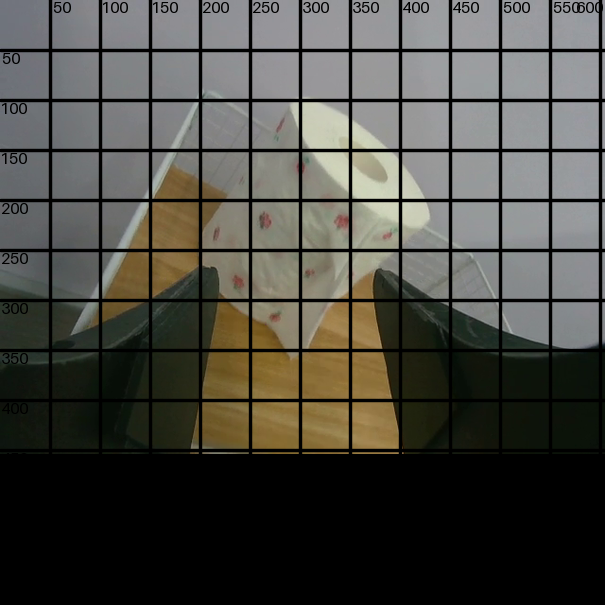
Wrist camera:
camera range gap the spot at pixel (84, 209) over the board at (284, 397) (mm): 265
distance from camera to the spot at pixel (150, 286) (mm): 214
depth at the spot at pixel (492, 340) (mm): 74
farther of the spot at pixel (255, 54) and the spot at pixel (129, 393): spot at pixel (255, 54)
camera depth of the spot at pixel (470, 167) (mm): 462
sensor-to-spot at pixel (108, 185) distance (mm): 460
